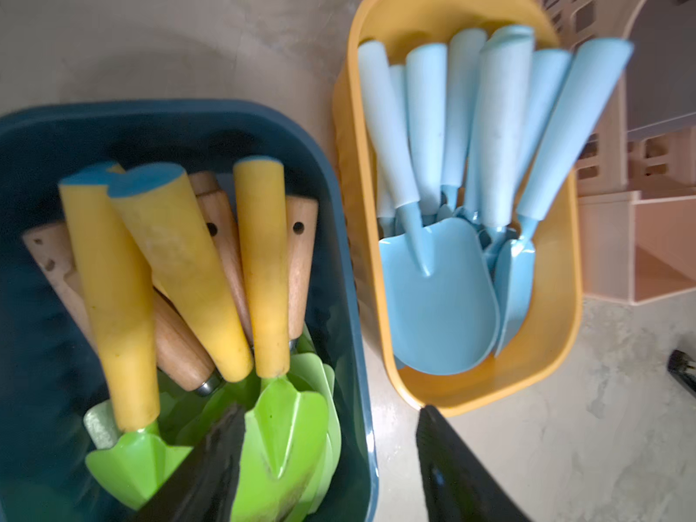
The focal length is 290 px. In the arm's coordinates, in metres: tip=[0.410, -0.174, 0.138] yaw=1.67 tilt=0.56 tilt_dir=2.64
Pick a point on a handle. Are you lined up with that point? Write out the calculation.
Handle: pixel (303, 207)
Spot straight below the gripper: (291, 345)
Error right in the picture ≈ 0.003 m
Error up in the picture ≈ 0.072 m
Picture right, in the arm's axes = (cos(yaw), sin(yaw)) = (cos(1.67), sin(1.67)) = (-0.099, 0.995)
Picture up, in the arm's axes = (-sin(yaw), cos(yaw)) = (-0.995, -0.099)
Move = error right × picture right + error up × picture up = 0.003 × (-0.099, 0.995) + 0.072 × (-0.995, -0.099) = (-0.072, -0.004) m
Target = tip + move = (0.410, -0.174) + (-0.072, -0.004) = (0.338, -0.178) m
Distance to move = √((-0.072)² + (-0.004)²) = 0.072 m
Lined up (within 0.02 m)? 0.072 ≥ 0.02, so no
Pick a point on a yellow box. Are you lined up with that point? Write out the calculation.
Yellow box: pixel (407, 24)
Spot straight below the gripper: (291, 345)
Error right in the picture ≈ 0.070 m
Error up in the picture ≈ 0.179 m
Picture right, in the arm's axes = (cos(yaw), sin(yaw)) = (cos(1.67), sin(1.67)) = (-0.099, 0.995)
Picture up, in the arm's axes = (-sin(yaw), cos(yaw)) = (-0.995, -0.099)
Move = error right × picture right + error up × picture up = 0.070 × (-0.099, 0.995) + 0.179 × (-0.995, -0.099) = (-0.185, 0.052) m
Target = tip + move = (0.410, -0.174) + (-0.185, 0.052) = (0.225, -0.122) m
Distance to move = √((-0.185)² + 0.052²) = 0.192 m
Lined up (within 0.02 m)? 0.192 ≥ 0.02, so no
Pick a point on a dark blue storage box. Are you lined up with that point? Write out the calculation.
Dark blue storage box: pixel (28, 381)
Spot straight below the gripper: (291, 345)
Error right in the picture ≈ -0.122 m
Error up in the picture ≈ -0.005 m
Picture right, in the arm's axes = (cos(yaw), sin(yaw)) = (cos(1.67), sin(1.67)) = (-0.099, 0.995)
Picture up, in the arm's axes = (-sin(yaw), cos(yaw)) = (-0.995, -0.099)
Move = error right × picture right + error up × picture up = -0.122 × (-0.099, 0.995) + (-0.005) × (-0.995, -0.099) = (0.017, -0.121) m
Target = tip + move = (0.410, -0.174) + (0.017, -0.121) = (0.427, -0.295) m
Distance to move = √(0.017² + (-0.121)²) = 0.122 m
Lined up (within 0.02 m)? 0.122 ≥ 0.02, so no
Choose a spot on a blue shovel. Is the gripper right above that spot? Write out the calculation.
Blue shovel: pixel (602, 57)
Spot straight below the gripper: (291, 345)
Error right in the picture ≈ 0.170 m
Error up in the picture ≈ 0.153 m
Picture right, in the arm's axes = (cos(yaw), sin(yaw)) = (cos(1.67), sin(1.67)) = (-0.099, 0.995)
Picture up, in the arm's axes = (-sin(yaw), cos(yaw)) = (-0.995, -0.099)
Move = error right × picture right + error up × picture up = 0.170 × (-0.099, 0.995) + 0.153 × (-0.995, -0.099) = (-0.169, 0.154) m
Target = tip + move = (0.410, -0.174) + (-0.169, 0.154) = (0.241, -0.020) m
Distance to move = √((-0.169)² + 0.154²) = 0.229 m
Lined up (within 0.02 m)? 0.229 ≥ 0.02, so no
